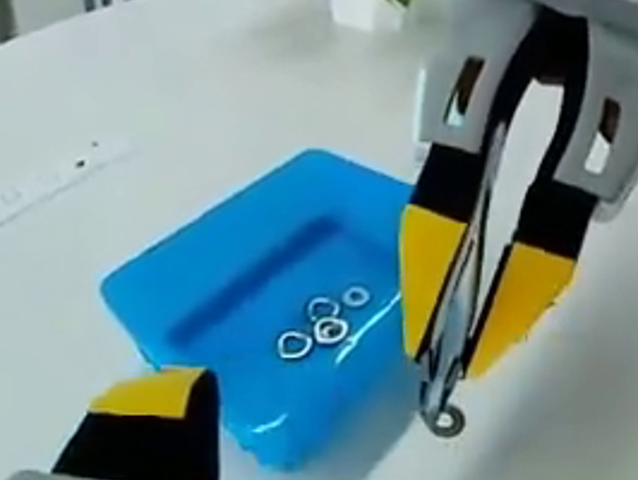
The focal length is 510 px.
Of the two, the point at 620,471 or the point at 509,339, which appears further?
the point at 620,471

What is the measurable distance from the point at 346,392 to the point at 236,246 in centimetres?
11.5

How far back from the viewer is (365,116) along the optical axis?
18.51 inches

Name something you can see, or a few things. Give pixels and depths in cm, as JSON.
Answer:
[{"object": "container", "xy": [178, 294], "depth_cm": 27.5}]

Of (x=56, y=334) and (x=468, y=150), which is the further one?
(x=56, y=334)

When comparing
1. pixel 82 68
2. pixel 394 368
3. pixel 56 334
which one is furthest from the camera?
pixel 82 68

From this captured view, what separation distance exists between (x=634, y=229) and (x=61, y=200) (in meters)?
0.45

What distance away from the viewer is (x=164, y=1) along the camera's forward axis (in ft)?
2.97

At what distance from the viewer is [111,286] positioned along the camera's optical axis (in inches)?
9.42

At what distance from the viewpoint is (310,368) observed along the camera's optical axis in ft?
0.85

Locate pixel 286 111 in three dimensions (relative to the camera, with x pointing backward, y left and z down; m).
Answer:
(-0.487, 0.034, -0.124)

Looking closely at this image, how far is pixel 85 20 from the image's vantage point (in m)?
0.85

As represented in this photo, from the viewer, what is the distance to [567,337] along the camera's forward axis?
0.835 ft

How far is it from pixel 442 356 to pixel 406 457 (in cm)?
8.4

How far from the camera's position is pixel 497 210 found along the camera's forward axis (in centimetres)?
34.9

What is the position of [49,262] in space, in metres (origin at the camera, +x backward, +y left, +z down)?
(-0.330, 0.196, 0.024)

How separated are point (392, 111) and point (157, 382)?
417 millimetres

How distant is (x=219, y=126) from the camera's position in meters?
0.47
